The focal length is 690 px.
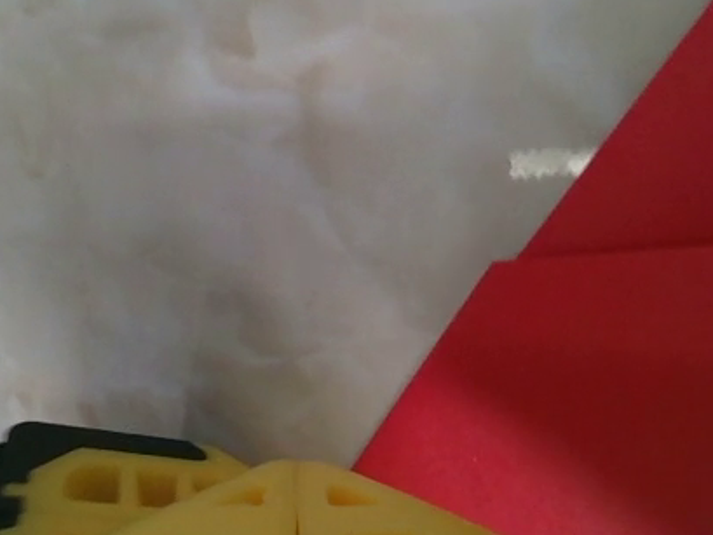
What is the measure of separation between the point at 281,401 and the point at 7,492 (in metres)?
0.053

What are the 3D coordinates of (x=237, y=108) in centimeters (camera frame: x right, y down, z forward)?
(-2.4, -3.1, 13.3)

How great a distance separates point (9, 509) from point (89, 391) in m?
0.075

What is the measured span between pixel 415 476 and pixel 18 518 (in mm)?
68

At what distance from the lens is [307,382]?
0.136 metres

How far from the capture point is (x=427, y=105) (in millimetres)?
110

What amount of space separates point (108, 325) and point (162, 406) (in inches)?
1.04

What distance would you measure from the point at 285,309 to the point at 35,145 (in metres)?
0.094

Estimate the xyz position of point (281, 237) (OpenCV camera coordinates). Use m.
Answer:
(-0.015, -0.006, 0.133)

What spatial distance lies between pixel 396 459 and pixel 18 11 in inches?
5.83

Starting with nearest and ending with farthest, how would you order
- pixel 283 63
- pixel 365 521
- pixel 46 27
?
pixel 365 521, pixel 283 63, pixel 46 27

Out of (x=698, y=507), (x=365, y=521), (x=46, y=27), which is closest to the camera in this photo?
(x=365, y=521)

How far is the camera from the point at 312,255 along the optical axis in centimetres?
12.9

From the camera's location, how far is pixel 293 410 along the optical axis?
139 millimetres

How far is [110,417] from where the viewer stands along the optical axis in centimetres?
17.9

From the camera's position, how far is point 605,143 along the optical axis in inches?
3.78

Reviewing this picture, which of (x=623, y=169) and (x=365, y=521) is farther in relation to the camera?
(x=623, y=169)

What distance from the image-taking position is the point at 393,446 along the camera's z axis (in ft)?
0.412

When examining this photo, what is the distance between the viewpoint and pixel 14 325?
202mm

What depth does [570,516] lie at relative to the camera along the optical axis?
10.7 centimetres

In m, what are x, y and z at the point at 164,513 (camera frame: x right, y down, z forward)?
(-0.021, 0.027, 0.075)

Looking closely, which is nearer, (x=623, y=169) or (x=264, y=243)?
(x=623, y=169)

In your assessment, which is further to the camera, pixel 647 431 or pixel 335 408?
pixel 335 408
